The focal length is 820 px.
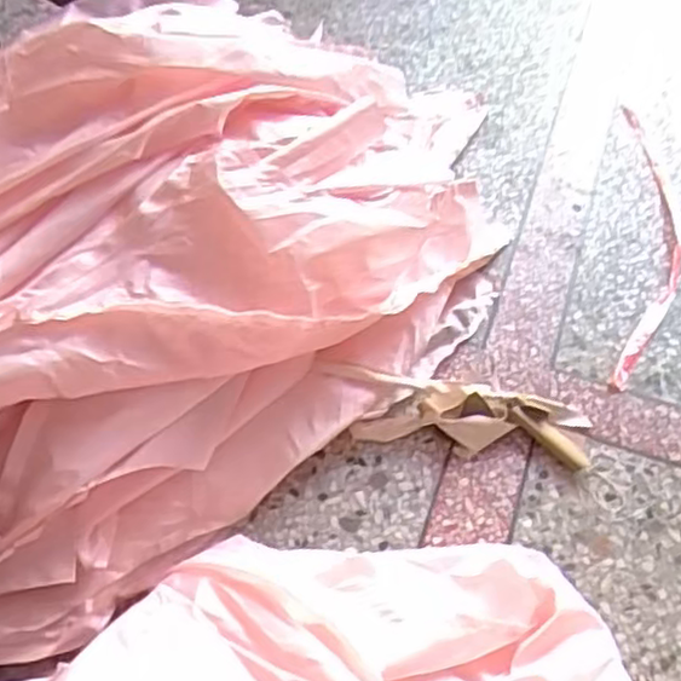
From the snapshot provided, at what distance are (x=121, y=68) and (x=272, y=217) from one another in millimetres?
159

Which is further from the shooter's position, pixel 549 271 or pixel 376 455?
pixel 549 271

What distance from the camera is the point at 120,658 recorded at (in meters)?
0.509

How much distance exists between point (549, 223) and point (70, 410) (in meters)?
0.562

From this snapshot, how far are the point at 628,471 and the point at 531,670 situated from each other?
0.231 m

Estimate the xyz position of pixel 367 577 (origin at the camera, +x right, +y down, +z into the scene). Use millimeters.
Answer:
(19, 172, 591)

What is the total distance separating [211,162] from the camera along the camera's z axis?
0.632 metres

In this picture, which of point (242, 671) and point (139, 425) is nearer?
point (242, 671)

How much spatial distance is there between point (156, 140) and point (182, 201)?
55 mm

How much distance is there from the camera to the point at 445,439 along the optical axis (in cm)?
72.1

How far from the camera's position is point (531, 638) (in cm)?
57.2

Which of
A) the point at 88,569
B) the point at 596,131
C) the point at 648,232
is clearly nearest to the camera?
the point at 88,569

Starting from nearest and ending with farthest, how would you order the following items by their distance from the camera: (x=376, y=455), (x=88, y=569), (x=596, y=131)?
1. (x=88, y=569)
2. (x=376, y=455)
3. (x=596, y=131)

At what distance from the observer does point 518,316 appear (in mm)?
821

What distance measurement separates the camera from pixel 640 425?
0.749 m

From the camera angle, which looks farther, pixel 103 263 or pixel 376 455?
pixel 376 455

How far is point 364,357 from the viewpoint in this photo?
28.18 inches

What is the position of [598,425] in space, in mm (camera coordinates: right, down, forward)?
(236, 78, 746)

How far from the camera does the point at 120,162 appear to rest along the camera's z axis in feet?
2.031

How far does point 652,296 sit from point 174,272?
0.500m

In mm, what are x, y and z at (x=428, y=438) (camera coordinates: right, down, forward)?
(78, 87, 721)

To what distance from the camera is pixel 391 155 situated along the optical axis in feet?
2.671

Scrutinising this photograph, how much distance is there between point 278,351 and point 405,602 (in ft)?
0.699
